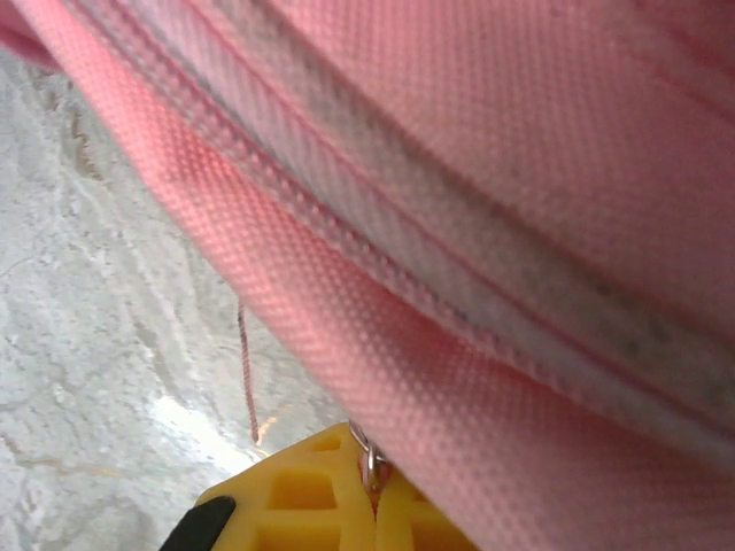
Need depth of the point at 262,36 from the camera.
61 mm
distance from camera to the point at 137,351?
151 mm
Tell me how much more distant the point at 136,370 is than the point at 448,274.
86 mm
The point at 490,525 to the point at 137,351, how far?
134 mm
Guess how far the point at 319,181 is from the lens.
63 mm
